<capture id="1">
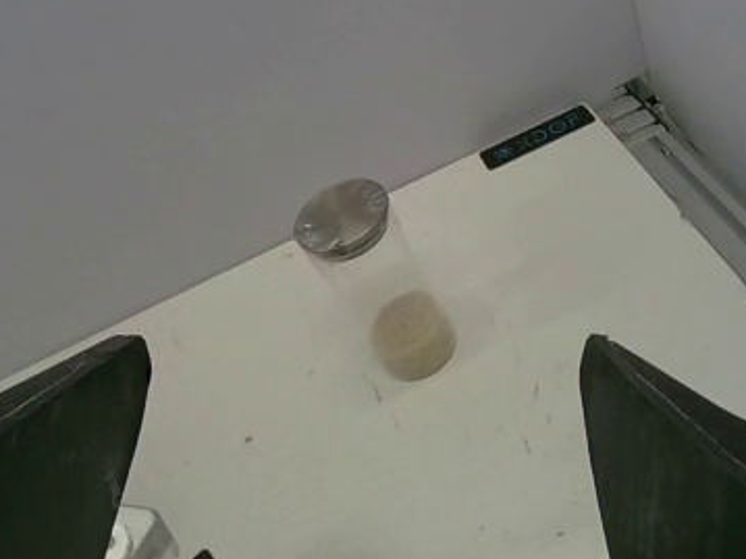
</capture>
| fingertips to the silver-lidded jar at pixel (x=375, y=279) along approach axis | 26 cm. |
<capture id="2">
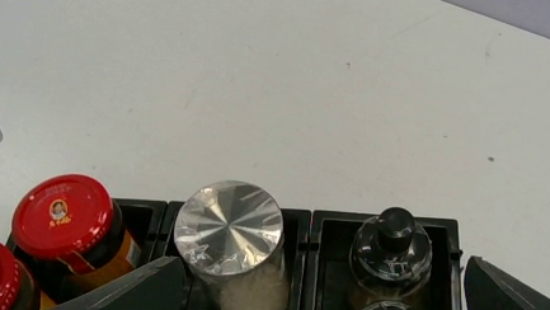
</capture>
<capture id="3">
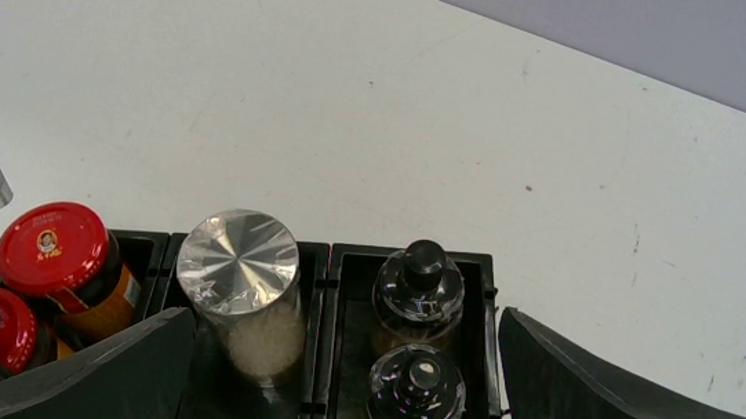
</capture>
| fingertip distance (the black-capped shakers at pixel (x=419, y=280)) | 18 cm. |
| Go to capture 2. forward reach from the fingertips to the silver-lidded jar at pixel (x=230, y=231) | 11 cm. |
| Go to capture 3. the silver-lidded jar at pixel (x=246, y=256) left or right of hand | Left. |
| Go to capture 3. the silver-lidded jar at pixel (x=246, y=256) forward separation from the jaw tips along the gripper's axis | 12 cm. |
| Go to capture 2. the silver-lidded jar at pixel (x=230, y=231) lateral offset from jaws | Left by 7 cm. |
